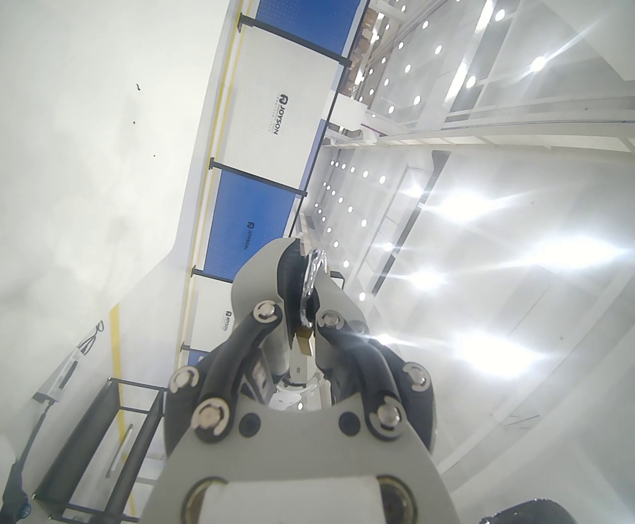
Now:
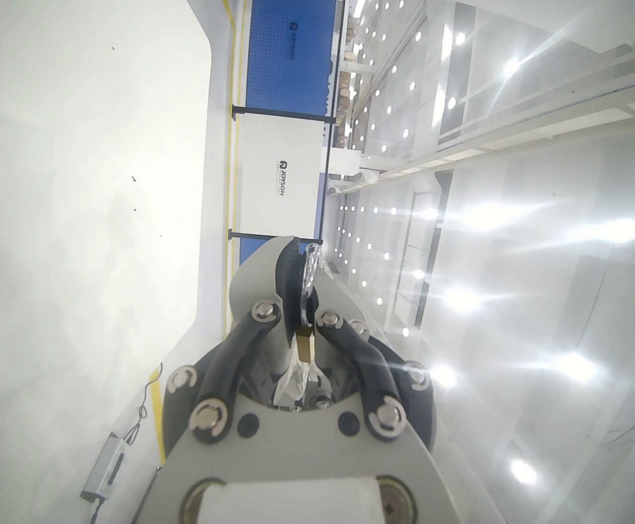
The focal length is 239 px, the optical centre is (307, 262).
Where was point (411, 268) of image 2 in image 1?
[383, 239]
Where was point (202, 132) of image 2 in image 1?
[214, 45]
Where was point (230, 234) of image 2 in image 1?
[212, 163]
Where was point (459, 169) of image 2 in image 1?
[456, 154]
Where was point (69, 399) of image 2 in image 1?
[53, 306]
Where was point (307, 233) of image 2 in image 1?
[293, 182]
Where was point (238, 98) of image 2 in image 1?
[249, 7]
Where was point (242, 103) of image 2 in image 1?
[252, 14]
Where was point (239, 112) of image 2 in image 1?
[247, 24]
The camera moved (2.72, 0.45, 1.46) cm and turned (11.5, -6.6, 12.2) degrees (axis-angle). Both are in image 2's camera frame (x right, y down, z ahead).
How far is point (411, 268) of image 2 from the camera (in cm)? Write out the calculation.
In image 1: (383, 239)
Lens distortion: small
Corrected for the turn = (383, 239) rotated by (-11.5, 6.6, -12.2) degrees = (412, 268)
Shift in x = 412 - 411 = 1 px, too small to triangulate
Estimated depth: about 585.4 cm
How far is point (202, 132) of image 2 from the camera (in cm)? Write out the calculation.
In image 1: (214, 45)
Lens distortion: too large to triangulate
Estimated depth: about 46.6 cm
